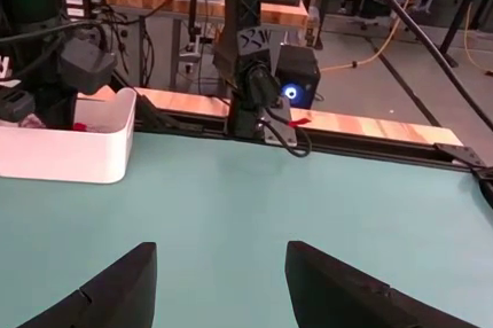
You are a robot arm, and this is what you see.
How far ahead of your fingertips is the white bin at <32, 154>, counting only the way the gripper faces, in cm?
35.8 cm

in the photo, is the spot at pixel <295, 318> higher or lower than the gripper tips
Lower

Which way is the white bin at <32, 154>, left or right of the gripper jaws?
Left

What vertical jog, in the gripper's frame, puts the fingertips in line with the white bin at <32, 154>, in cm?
Down: 5.7 cm

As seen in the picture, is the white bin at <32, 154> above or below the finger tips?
Above

